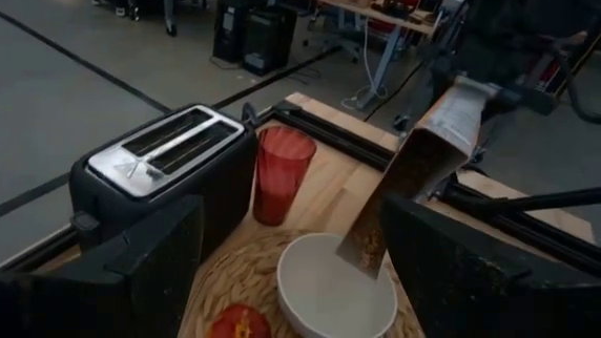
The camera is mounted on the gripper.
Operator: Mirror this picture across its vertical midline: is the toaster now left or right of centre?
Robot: Right
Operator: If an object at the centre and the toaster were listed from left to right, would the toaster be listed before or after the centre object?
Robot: Before
